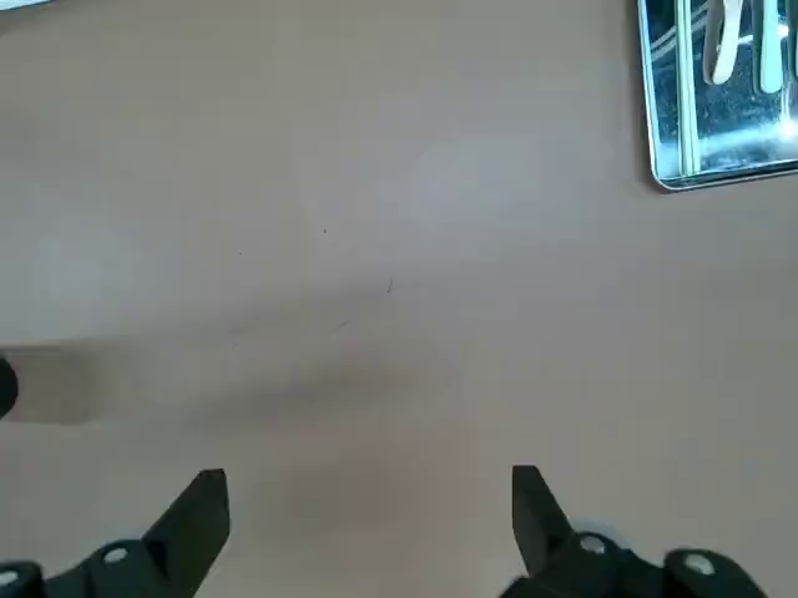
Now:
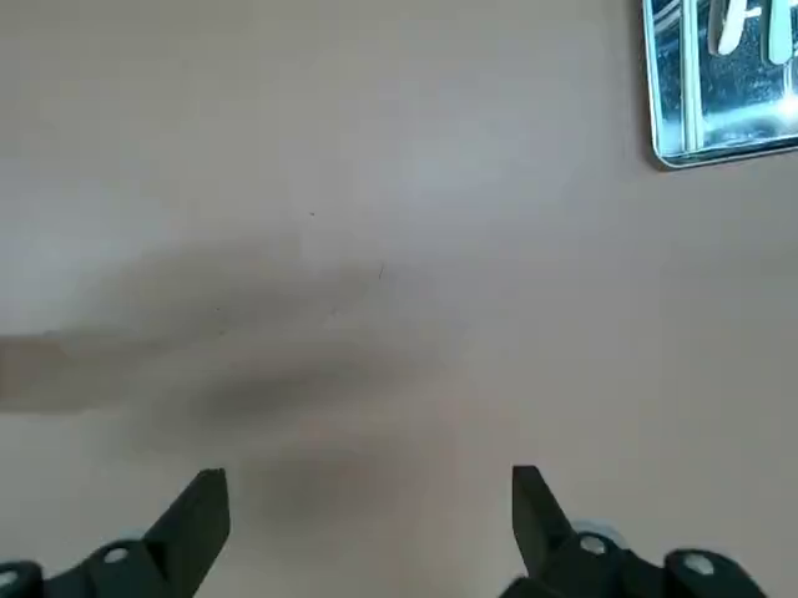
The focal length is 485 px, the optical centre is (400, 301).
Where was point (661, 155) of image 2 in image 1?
[659, 177]
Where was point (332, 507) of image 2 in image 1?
[336, 516]
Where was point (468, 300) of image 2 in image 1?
[471, 315]
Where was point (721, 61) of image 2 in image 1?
[715, 90]
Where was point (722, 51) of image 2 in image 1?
[716, 80]
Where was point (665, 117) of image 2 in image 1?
[662, 142]
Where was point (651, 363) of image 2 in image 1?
[650, 378]
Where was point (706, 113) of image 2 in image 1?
[702, 139]
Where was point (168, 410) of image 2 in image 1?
[178, 418]
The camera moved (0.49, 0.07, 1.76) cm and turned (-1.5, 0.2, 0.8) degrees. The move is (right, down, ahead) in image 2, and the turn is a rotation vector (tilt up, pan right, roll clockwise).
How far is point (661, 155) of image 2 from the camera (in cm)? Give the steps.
Match in image 1: (659, 177)
Lens distortion: small
With the camera's turn undone = (659, 177) rotated by (1.5, -0.2, -0.8) degrees = (657, 160)
Shift in y = 160 - 155 = 5 px, too small to triangulate
Estimated depth ≈ 51.6 cm
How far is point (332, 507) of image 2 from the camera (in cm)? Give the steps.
Match in image 1: (336, 516)
Lens distortion: small
With the camera's turn undone = (336, 516) rotated by (1.5, -0.2, -0.8) degrees = (338, 502)
Shift in x = 338 - 332 = 6 px, too small to triangulate
Estimated depth ≈ 59.1 cm
